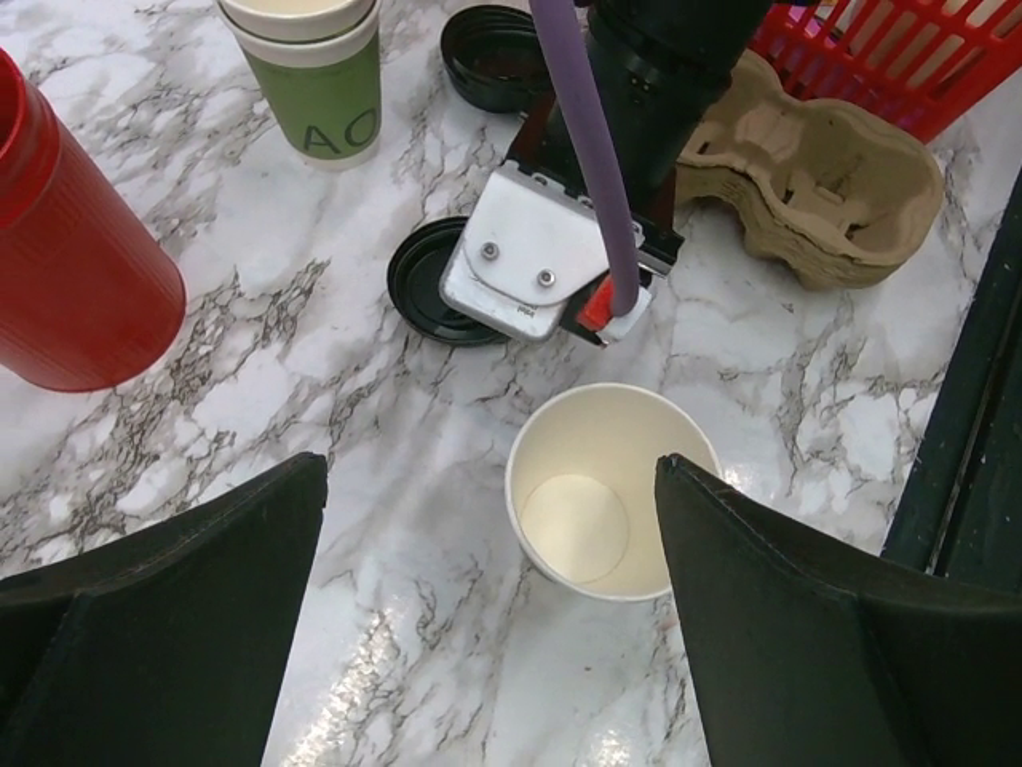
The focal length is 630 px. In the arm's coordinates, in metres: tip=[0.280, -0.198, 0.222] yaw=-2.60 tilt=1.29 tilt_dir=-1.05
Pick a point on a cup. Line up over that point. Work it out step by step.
Cup: pixel (580, 478)
Spot straight below the gripper: (479, 579)
Error right in the picture ≈ 0.056 m
Error up in the picture ≈ 0.056 m
Picture right, in the arm's axes = (cos(yaw), sin(yaw)) = (cos(-2.60), sin(-2.60)) = (-0.857, -0.516)
Picture up, in the arm's axes = (-sin(yaw), cos(yaw)) = (0.516, -0.857)
Move = error right × picture right + error up × picture up = 0.056 × (-0.857, -0.516) + 0.056 × (0.516, -0.857) = (-0.019, -0.077) m
Goal = tip + move = (0.280, -0.198) + (-0.019, -0.077) = (0.261, -0.275) m
Length of the move = √((-0.019)² + (-0.077)²) = 0.079 m
Already lined up (within 0.02 m)? 0.079 ≥ 0.02, so no
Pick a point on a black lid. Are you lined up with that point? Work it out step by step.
Black lid: pixel (491, 51)
Spot straight below the gripper: (479, 579)
Error right in the picture ≈ 0.000 m
Error up in the picture ≈ 0.364 m
Picture right, in the arm's axes = (cos(yaw), sin(yaw)) = (cos(-2.60), sin(-2.60)) = (-0.857, -0.516)
Picture up, in the arm's axes = (-sin(yaw), cos(yaw)) = (0.516, -0.857)
Move = error right × picture right + error up × picture up = 0.000 × (-0.857, -0.516) + 0.364 × (0.516, -0.857) = (0.188, -0.312) m
Goal = tip + move = (0.280, -0.198) + (0.188, -0.312) = (0.468, -0.510) m
Length of the move = √(0.188² + (-0.312)²) = 0.364 m
Lined up (within 0.02 m)? 0.364 ≥ 0.02, so no
